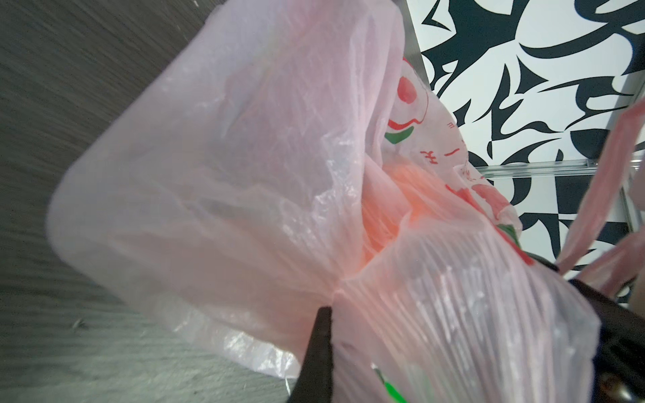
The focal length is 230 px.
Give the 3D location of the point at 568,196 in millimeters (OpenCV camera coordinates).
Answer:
(814, 8, 757)

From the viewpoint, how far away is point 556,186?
30.92 inches

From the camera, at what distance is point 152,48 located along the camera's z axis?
4.67 inches

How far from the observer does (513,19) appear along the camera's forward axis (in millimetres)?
478

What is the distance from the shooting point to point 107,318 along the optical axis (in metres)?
0.10

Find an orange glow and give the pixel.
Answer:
[384,209]

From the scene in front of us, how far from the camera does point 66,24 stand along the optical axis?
9.5 centimetres

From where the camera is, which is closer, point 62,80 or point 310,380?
point 310,380

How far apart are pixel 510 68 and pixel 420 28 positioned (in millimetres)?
252

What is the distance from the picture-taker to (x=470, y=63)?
1.892 feet

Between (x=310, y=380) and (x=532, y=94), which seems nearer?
(x=310, y=380)

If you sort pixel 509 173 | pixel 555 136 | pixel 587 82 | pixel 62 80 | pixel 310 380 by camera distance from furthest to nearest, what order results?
pixel 509 173
pixel 555 136
pixel 587 82
pixel 62 80
pixel 310 380

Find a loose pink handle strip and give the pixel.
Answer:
(611, 171)

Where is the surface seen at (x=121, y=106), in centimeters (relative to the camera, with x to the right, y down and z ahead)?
(-10.0, -4.0, 10.9)

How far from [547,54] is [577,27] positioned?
0.06 metres

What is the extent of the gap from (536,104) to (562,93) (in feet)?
0.17

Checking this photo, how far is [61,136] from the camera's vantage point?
0.310ft

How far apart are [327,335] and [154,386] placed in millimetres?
114

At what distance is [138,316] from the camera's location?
115mm
